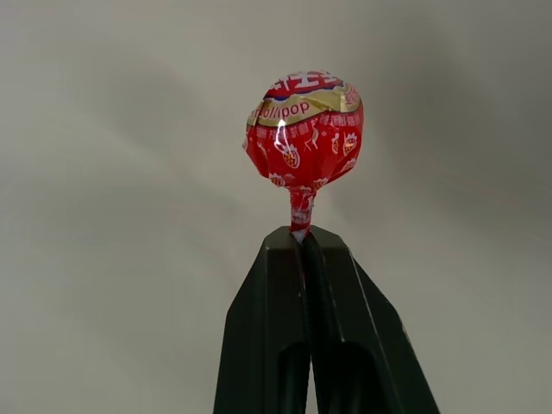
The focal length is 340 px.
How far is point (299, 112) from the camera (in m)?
0.08
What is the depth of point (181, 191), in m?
0.14
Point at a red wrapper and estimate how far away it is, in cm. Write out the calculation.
Position in the image: (304, 129)
Opposite edges: (252, 110), (342, 174)
Size in pixels = √((342 − 252)² + (174 − 110)²) = 110 px
Real size ≈ 2.8 cm
Depth = focal length × real size / size in pixels = 340 × 2.8 / 110 = 8.7 cm
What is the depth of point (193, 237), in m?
0.14
